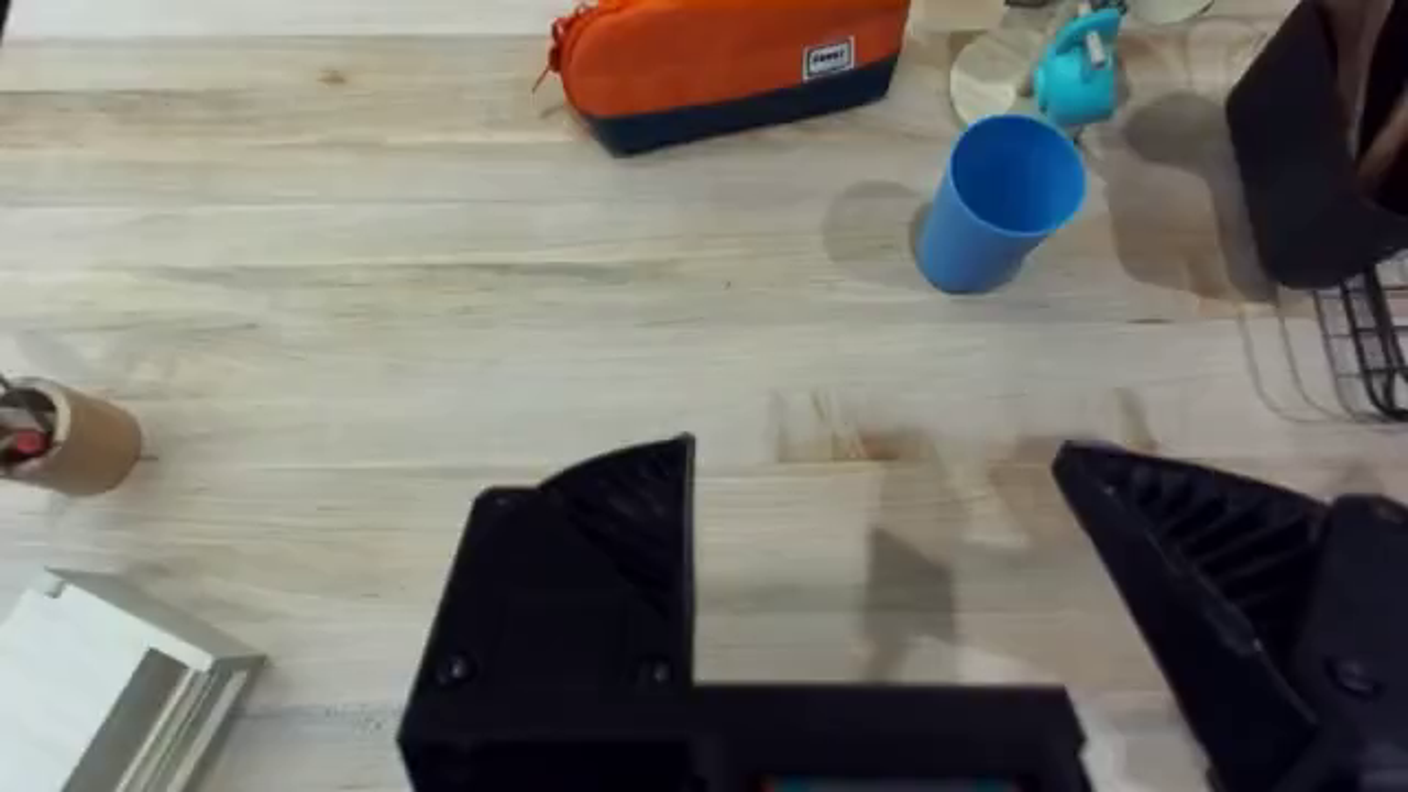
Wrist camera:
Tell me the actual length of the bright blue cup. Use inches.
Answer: Maybe 4.4 in.
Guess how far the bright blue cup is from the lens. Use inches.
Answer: I'd say 19.9 in.
